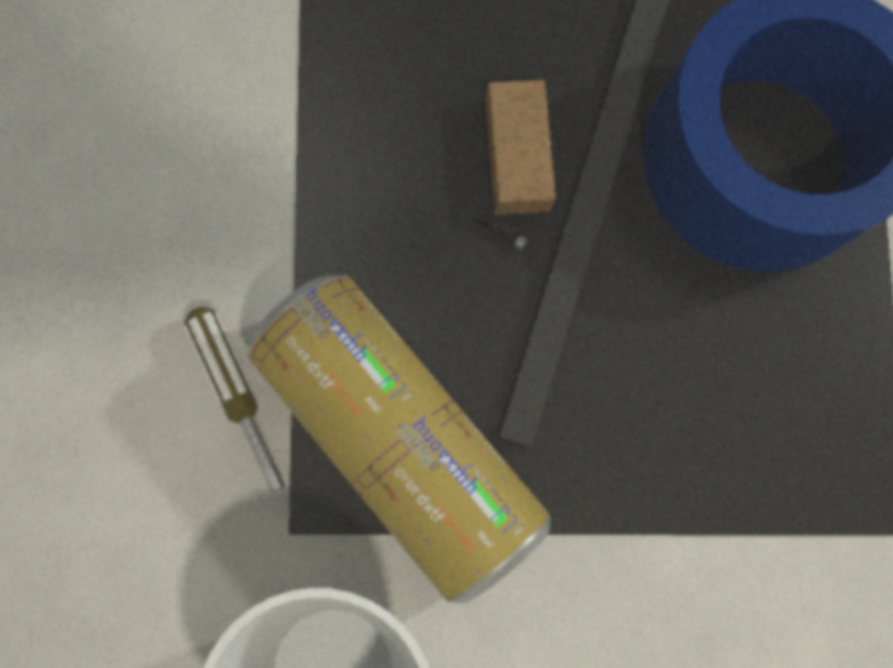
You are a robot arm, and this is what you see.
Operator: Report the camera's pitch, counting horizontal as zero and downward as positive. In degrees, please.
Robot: 76
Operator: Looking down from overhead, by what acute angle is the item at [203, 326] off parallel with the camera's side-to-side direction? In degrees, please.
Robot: 64
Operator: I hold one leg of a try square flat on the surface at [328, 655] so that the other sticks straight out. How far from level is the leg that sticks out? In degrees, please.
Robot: 90
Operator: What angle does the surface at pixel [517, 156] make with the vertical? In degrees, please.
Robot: 90
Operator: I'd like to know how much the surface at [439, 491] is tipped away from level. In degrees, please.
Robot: 7
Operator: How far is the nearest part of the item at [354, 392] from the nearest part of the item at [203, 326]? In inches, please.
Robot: 0.4
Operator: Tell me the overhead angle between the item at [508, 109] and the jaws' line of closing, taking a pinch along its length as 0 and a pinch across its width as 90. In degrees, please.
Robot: 87
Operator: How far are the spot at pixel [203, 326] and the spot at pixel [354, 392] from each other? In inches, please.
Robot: 3.3
